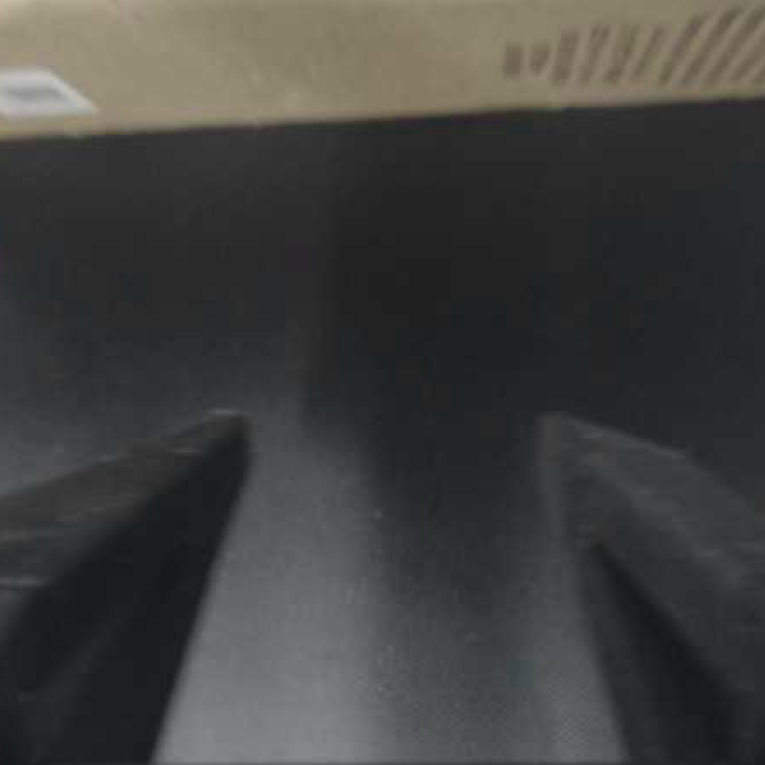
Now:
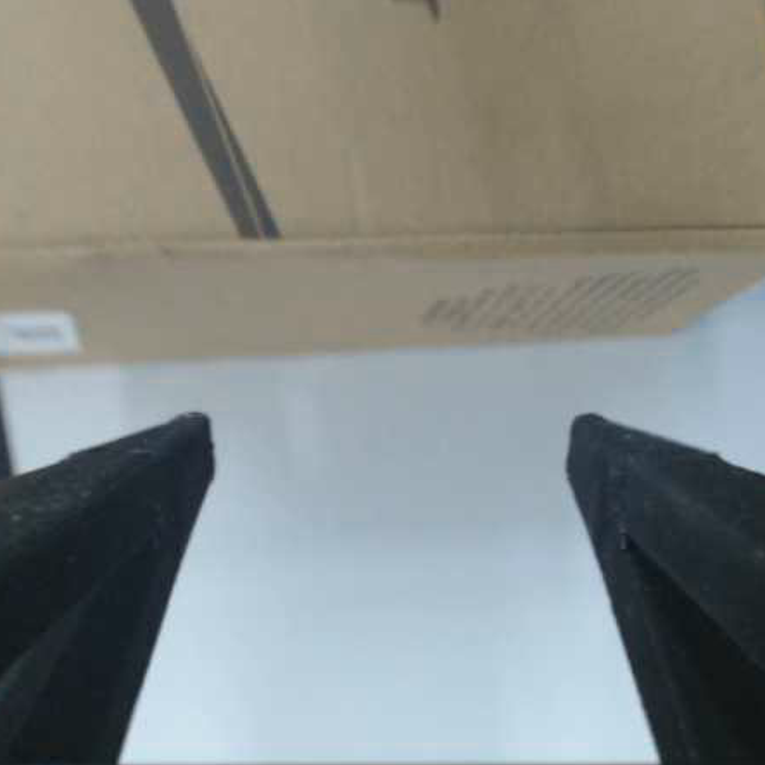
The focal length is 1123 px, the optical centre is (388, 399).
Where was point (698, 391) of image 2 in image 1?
out of view
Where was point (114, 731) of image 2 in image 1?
on the gripper
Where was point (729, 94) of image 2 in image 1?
out of view
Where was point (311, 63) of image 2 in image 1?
out of view
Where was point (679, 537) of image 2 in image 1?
on the gripper
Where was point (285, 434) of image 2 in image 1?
out of view
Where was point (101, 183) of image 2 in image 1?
out of view
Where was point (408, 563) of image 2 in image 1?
out of view
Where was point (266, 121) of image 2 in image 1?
out of view
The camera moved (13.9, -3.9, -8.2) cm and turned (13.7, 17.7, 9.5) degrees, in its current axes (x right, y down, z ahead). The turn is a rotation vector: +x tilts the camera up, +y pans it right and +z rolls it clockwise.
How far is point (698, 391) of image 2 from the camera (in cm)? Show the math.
Same point in image 1: out of view, so can't triangulate
Estimated depth ≈ 33.9 cm
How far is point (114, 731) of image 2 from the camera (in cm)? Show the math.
Same point in image 1: it moves with the camera, so can't triangulate
Estimated depth ≈ 12.1 cm
